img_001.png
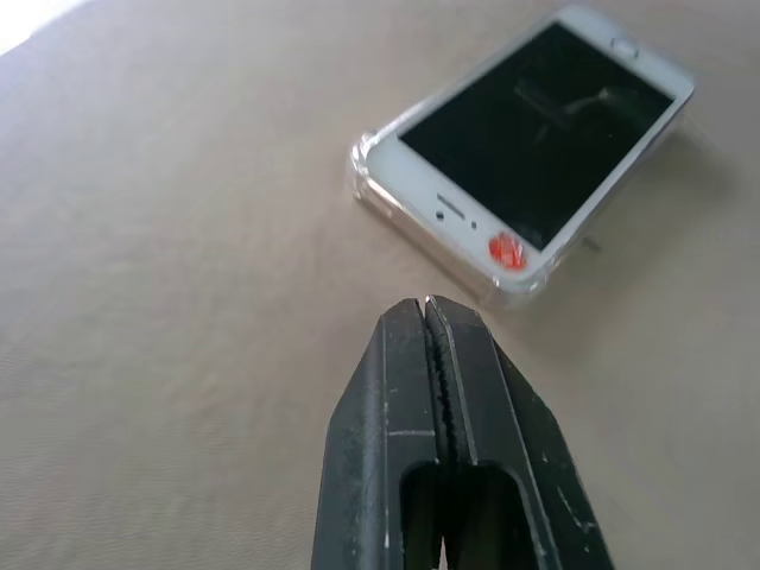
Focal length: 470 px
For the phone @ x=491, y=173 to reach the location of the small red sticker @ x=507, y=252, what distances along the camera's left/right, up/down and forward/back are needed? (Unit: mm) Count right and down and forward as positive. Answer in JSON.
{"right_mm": 2, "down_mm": 23, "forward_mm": -10}

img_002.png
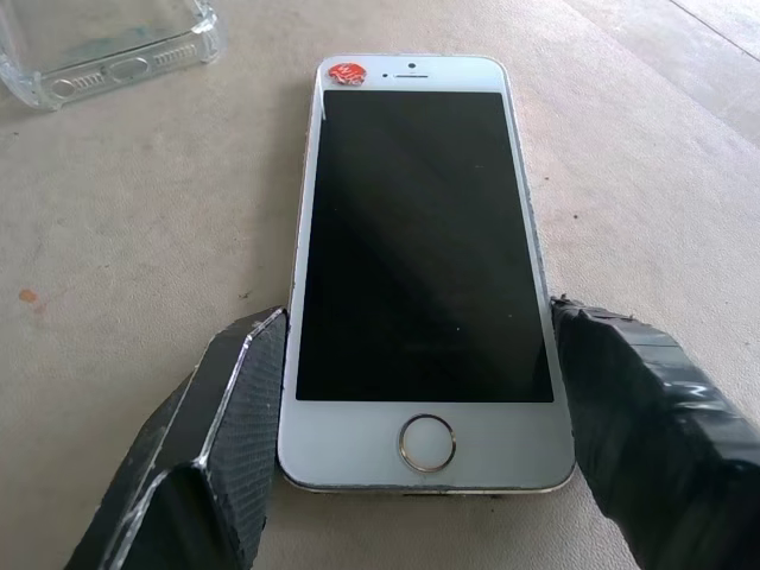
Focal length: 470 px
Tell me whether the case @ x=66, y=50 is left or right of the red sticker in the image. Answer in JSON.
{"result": "left"}

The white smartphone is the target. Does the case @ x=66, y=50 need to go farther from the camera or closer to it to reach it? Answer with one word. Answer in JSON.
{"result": "closer"}

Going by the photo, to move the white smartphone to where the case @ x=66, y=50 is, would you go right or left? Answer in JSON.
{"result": "left"}

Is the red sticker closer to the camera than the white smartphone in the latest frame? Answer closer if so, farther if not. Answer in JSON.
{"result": "farther"}

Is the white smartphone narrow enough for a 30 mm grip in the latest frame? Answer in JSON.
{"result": false}

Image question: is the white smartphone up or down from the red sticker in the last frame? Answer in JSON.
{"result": "down"}

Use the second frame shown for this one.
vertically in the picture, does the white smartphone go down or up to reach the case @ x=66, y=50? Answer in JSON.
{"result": "up"}

